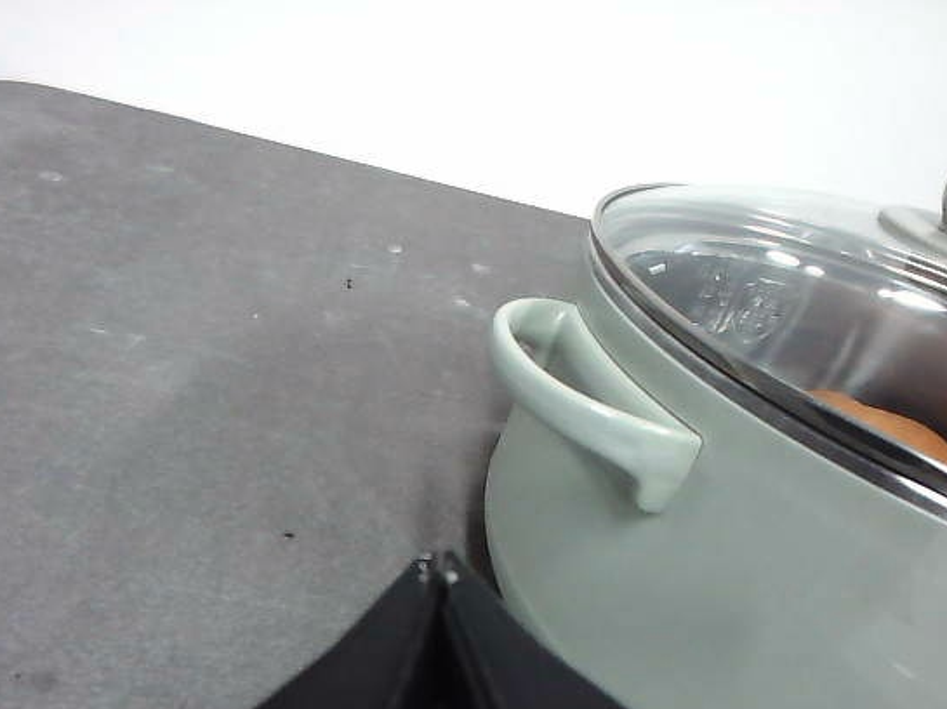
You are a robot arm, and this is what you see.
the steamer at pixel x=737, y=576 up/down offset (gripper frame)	Down 32 mm
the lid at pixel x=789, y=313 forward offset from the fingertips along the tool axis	205 mm
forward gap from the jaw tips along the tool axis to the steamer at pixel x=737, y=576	53 mm
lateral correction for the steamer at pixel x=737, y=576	Right
